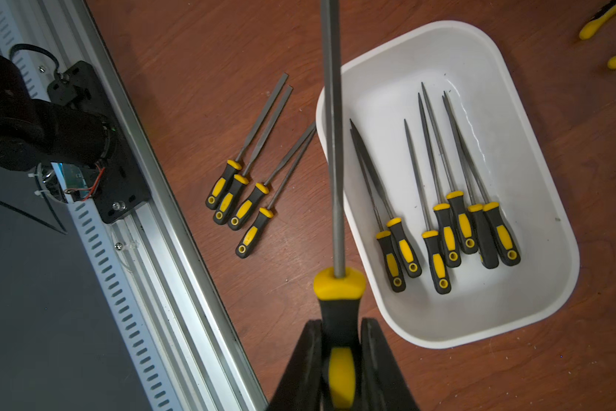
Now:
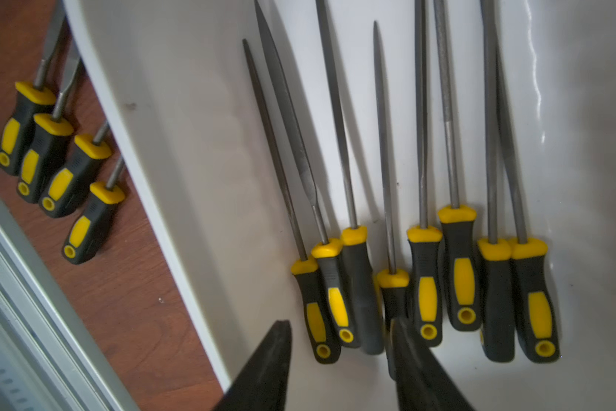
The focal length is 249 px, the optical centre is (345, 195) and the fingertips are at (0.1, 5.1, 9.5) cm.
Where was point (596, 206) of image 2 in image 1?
[515, 180]
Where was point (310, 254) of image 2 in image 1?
[385, 226]
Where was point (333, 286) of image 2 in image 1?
[401, 239]
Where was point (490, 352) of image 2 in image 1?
[486, 263]
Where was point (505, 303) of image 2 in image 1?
[487, 233]
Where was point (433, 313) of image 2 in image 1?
[453, 245]
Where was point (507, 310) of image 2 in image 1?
[489, 237]
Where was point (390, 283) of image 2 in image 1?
[429, 234]
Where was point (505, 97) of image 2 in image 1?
[464, 142]
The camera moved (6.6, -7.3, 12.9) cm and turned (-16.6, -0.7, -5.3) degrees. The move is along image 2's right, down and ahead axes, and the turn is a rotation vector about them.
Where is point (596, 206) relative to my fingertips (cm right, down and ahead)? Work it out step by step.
In image 1: (515, 180)
Lens distortion: small
Corrected for the turn = (515, 180) rotated by (16.6, 0.7, 5.3) degrees = (533, 121)
Parallax in y = 121 − 206 = -85 px
Pixels from centre = 121 − 195 = -74 px
Depth = (focal length × move down − pixels from centre × move ahead) ÷ parallax = (249 × (-7.3) − (-74) × 12.9) ÷ (-85) = (-1817.7 − (-954.6)) ÷ (-85) = -863.1 ÷ (-85) = 10.2 cm
Right of the camera = (x − centre x) × depth ÷ focal length = (596 − 345) × 10.2 ÷ 249 = 10.3 cm
Down from the camera = (y − centre y) × depth ÷ focal length = (206 − 195) × 10.2 ÷ 249 = 0.5 cm
Offset = (right, down, depth) − fingertips = (10.3, 0.5, 10.2) − (0.1, 5.1, 9.5) = (10.2, -4.6, 0.7) cm
Would the fingertips close on that exact spot? no
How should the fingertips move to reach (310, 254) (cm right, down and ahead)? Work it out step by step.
In image 1: (385, 226)
Lens distortion: small
Corrected for the turn = (385, 226) rotated by (16.6, 0.7, 5.3) degrees = (389, 157)
Parallax in y = 157 − 254 = -97 px
Pixels from centre = 157 − 195 = -38 px
Depth = (focal length × move down − pixels from centre × move ahead) ÷ parallax = (249 × (-7.3) − (-38) × 12.9) ÷ (-97) = (-1817.7 − (-490.2)) ÷ (-97) = -1327.5 ÷ (-97) = 13.7 cm
Right of the camera ≈ -2.0 cm
Down from the camera ≈ 3.0 cm
Offset = (right, down, depth) − fingertips = (-2.0, 3.0, 13.7) − (0.1, 5.1, 9.5) = (-2.1, -2.1, 4.2) cm
Would the fingertips close on that exact spot? no
